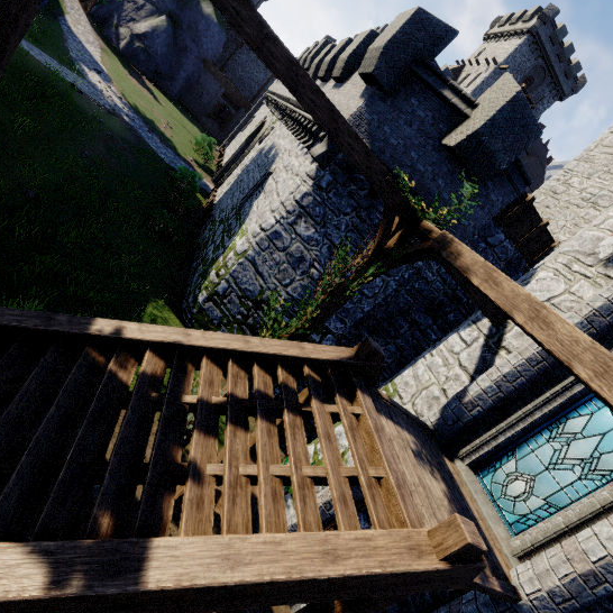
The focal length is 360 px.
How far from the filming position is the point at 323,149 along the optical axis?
35.1 ft

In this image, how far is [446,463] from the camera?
676cm

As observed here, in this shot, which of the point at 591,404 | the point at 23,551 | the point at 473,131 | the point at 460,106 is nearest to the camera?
the point at 23,551

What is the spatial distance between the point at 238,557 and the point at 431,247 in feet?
15.8

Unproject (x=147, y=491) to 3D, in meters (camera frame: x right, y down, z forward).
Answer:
(-1.54, 1.79, 3.55)

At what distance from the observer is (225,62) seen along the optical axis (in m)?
44.6

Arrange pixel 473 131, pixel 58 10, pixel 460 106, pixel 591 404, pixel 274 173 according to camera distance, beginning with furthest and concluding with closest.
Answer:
1. pixel 58 10
2. pixel 274 173
3. pixel 460 106
4. pixel 473 131
5. pixel 591 404

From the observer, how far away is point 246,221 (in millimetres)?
13750

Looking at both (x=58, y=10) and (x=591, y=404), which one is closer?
(x=591, y=404)

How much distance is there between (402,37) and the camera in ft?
29.7

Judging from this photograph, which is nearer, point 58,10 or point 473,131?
point 473,131

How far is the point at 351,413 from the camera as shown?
5318 mm

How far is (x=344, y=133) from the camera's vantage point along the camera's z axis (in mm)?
5500

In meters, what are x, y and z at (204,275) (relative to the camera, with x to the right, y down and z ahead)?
(-3.85, -1.18, 13.64)

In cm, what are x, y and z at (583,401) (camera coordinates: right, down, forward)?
(496, 170, 641)

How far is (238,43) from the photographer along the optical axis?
153 feet

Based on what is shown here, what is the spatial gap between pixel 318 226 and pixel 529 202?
668cm

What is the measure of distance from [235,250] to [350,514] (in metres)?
10.00

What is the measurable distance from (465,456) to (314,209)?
7.79 m

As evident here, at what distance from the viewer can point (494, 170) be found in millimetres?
8997

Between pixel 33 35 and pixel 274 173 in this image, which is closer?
pixel 274 173

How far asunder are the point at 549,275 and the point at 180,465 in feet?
27.3

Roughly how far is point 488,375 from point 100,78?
32.1m
